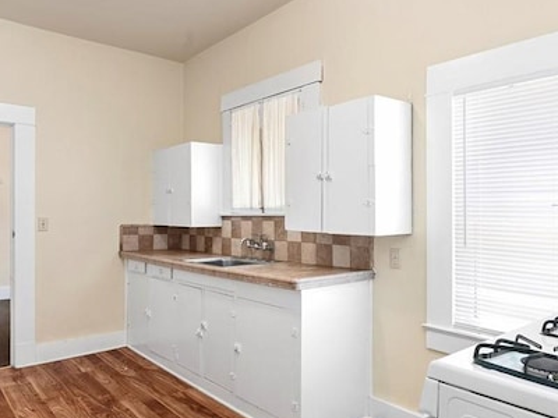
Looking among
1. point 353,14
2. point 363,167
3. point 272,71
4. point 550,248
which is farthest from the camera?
point 272,71

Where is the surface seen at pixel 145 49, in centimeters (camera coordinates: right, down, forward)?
(-124, -148, 424)

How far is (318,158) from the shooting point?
104 inches

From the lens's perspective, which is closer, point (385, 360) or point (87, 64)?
point (385, 360)

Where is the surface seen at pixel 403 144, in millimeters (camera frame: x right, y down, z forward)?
(682, -353, 2474)

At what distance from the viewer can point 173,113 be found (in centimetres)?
457

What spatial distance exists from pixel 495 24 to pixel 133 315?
11.6 feet

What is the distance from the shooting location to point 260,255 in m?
3.55

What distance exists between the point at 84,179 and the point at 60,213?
37 cm

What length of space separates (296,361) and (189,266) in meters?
1.15

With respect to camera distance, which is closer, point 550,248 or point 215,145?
point 550,248

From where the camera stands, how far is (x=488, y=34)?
2.20 metres

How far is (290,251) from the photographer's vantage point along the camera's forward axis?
10.7 feet

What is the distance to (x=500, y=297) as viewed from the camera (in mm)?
2157

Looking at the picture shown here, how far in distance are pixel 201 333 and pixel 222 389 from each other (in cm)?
40

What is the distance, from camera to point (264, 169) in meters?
3.49

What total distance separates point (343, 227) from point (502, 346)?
129 cm

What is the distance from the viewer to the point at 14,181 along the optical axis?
143 inches

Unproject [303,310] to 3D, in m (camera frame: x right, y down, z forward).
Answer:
(0.13, 0.53, 2.33)

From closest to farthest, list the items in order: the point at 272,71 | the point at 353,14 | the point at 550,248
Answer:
the point at 550,248 < the point at 353,14 < the point at 272,71

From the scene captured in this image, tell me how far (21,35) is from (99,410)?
300 centimetres

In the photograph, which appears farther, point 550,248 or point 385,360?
point 385,360

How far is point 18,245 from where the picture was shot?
3.63 m
